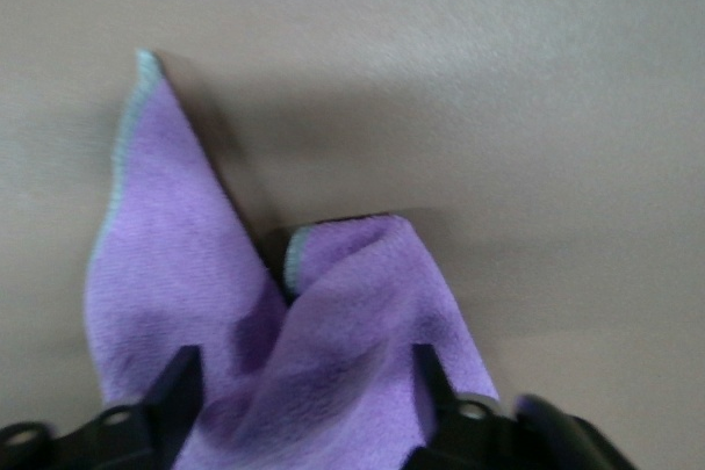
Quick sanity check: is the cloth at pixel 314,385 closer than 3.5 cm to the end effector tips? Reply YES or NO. YES
